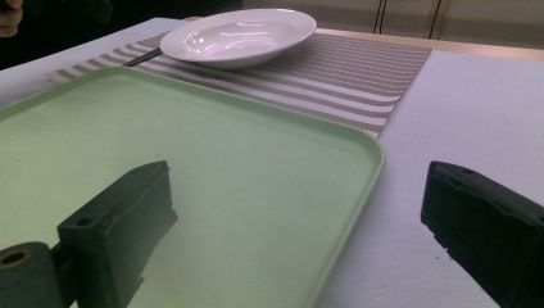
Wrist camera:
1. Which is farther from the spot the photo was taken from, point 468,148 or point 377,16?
point 377,16
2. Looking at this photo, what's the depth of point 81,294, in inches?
2.4 inches
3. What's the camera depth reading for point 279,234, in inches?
6.5 inches
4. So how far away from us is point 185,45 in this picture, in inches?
15.3 inches
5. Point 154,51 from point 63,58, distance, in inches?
6.3 inches
